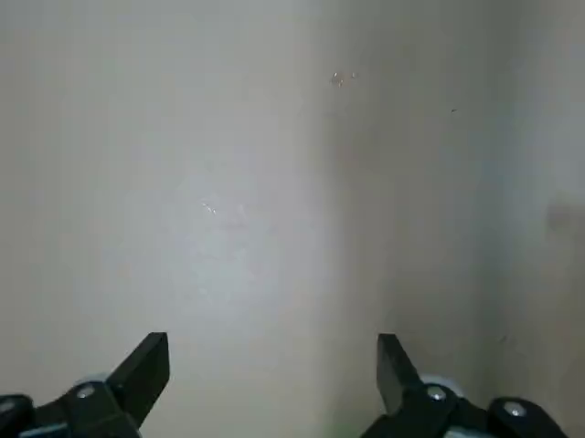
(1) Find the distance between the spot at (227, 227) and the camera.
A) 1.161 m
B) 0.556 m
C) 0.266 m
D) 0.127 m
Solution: B) 0.556 m
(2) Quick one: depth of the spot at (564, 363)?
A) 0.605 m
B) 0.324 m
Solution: A) 0.605 m
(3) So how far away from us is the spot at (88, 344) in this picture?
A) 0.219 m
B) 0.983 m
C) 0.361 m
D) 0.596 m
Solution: D) 0.596 m
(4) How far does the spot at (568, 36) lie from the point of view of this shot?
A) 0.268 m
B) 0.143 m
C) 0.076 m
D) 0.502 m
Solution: D) 0.502 m
